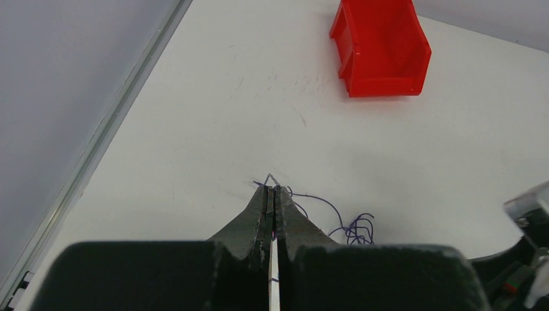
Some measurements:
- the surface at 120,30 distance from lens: 17.7 inches
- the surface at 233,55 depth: 18.9 inches
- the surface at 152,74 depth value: 17.8 inches
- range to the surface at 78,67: 15.4 inches
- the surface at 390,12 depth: 19.2 inches
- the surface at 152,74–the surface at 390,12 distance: 16.5 inches
